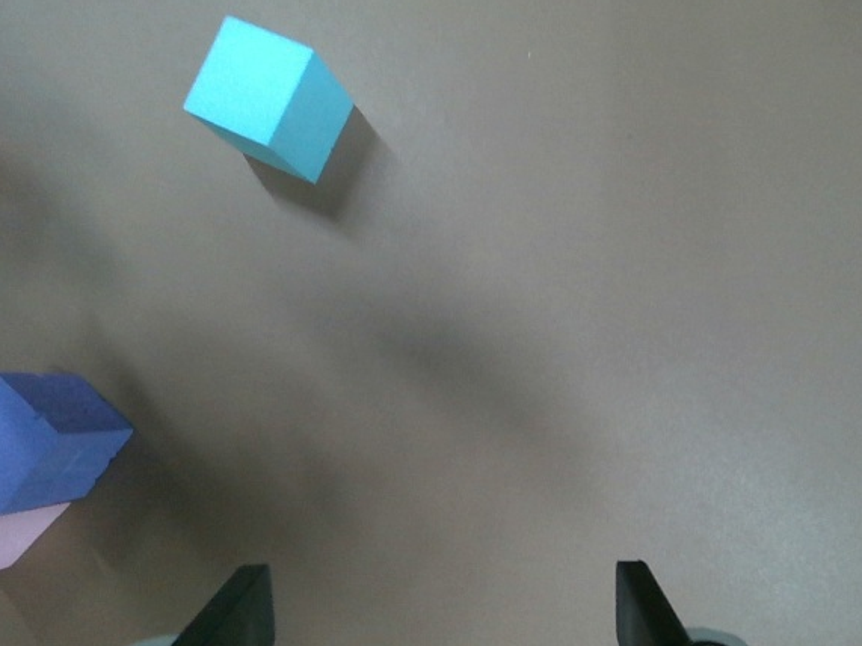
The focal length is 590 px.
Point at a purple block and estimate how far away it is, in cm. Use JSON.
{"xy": [50, 438], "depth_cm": 32.7}
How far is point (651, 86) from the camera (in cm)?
34.4
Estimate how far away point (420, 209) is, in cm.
36.2
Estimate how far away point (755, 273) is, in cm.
32.7
